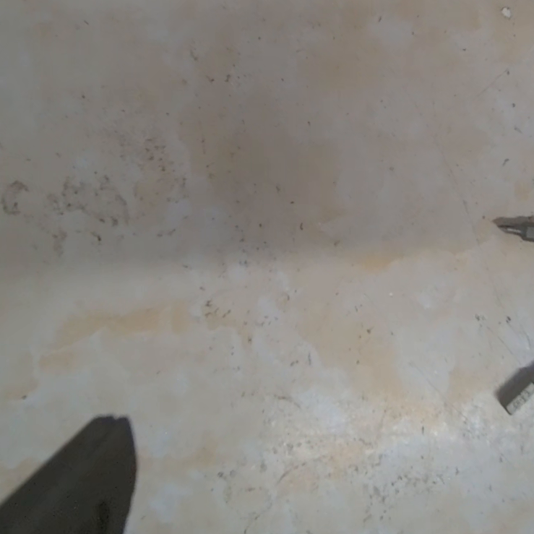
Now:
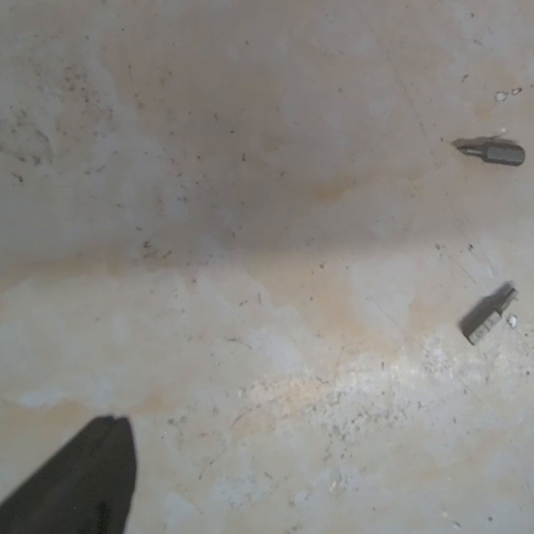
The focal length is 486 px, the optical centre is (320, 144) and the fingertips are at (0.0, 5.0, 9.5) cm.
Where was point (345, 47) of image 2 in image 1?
[397, 130]
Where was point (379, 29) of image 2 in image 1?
[428, 115]
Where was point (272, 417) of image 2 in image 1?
[316, 475]
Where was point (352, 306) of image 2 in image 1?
[396, 370]
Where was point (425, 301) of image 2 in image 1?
[465, 369]
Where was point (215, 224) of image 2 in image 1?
[272, 287]
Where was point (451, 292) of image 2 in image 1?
[489, 361]
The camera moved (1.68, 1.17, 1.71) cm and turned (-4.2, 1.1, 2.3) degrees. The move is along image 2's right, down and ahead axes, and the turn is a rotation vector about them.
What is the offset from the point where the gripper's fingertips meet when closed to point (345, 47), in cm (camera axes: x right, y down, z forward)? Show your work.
Match in image 1: (397, 130)
Lens distortion: small, but non-square pixels can throw off triangulation
Depth ≈ 17.1 cm
Right of the camera ≈ 0.9 cm
Down from the camera ≈ -3.2 cm
From the fingertips = (right, down, depth) - fingertips = (0.9, -3.2, 17.1) - (0.0, 5.0, 9.5) = (0.9, -8.2, 7.6) cm
Between the fingers? no
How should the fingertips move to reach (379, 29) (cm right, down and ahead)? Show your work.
Match in image 1: (428, 115)
Lens distortion: small, but non-square pixels can throw off triangulation
Depth ≈ 17.2 cm
Right of the camera ≈ 2.1 cm
Down from the camera ≈ -3.8 cm
From the fingertips = (right, down, depth) - fingertips = (2.1, -3.8, 17.2) - (0.0, 5.0, 9.5) = (2.1, -8.8, 7.7) cm
Between the fingers? no
